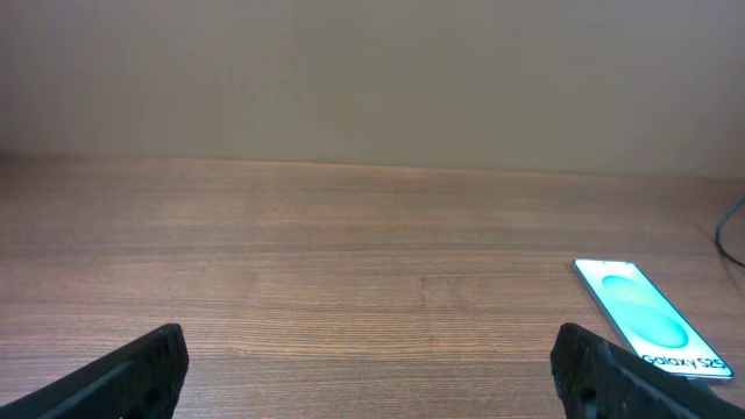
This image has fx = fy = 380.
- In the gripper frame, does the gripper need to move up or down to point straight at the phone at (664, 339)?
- down
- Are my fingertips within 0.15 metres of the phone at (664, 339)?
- no
